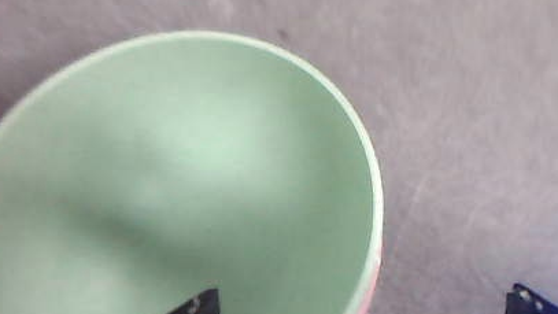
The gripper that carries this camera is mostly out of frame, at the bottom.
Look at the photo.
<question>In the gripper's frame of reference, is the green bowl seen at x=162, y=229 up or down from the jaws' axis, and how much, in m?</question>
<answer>down 0.050 m</answer>
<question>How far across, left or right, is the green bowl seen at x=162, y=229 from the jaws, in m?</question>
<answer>left 0.093 m</answer>
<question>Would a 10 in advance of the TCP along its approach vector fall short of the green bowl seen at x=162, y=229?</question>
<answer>no</answer>
